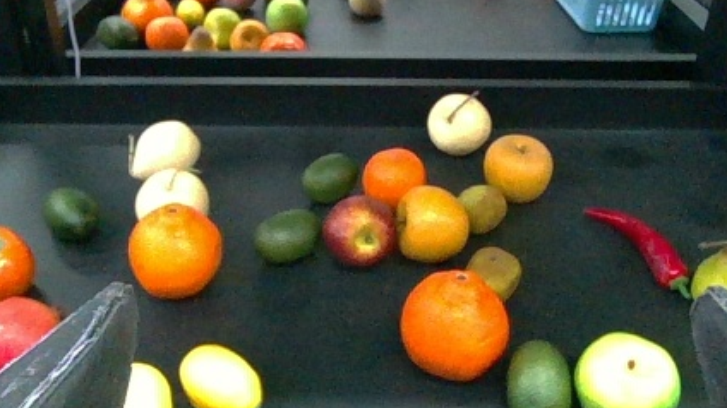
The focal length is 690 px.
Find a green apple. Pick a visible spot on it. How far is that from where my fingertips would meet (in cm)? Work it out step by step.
Where the fingertips would meet: pixel (406, 311), depth ≈ 10.0 cm
Green apple: pixel (624, 376), depth ≈ 56.0 cm
Ahead = object depth - fingertip depth = 56.0 - 10.0 = 46.0 cm
Right of the fingertips ≈ 21.6 cm
Down from the fingertips ≈ 15.8 cm
Total distance = √(ahead² + right² + down²) = √(46.0² + 21.6² + 15.8²) = 53.2 cm
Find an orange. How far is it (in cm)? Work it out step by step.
Position in the image: (453, 321)
Edges: (414, 288), (491, 364)
Span in pixels = √((491 - 414)² + (364 - 288)²) = 108 px
Actual span ≈ 9.4 cm
Depth = focal length × actual span / span in pixels = 690 × 9.4 / 108 = 60.1 cm
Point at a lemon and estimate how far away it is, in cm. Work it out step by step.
Position in the image: (222, 384)
Edges: (194, 405), (248, 362)
Span in pixels = √((248 - 194)² + (405 - 362)²) = 69 px
Actual span ≈ 5.6 cm
Depth = focal length × actual span / span in pixels = 690 × 5.6 / 69 = 56.0 cm
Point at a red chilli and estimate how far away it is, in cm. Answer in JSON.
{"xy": [667, 268], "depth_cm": 72.4}
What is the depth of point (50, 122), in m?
1.062
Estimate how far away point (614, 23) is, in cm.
137.5
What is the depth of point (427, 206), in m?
0.746
